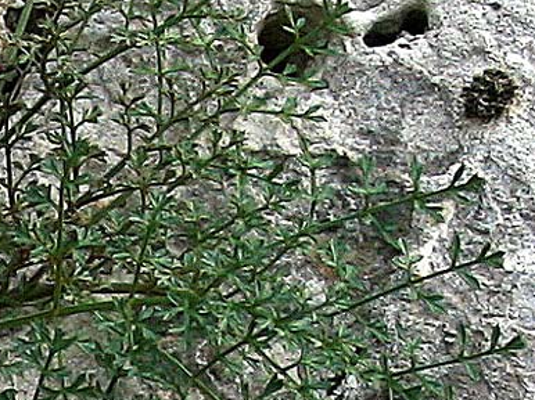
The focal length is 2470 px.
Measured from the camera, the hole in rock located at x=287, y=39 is 722 millimeters away.
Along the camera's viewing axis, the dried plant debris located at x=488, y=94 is 700 millimeters out.
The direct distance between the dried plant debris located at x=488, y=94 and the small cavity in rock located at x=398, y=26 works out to 38 millimeters.
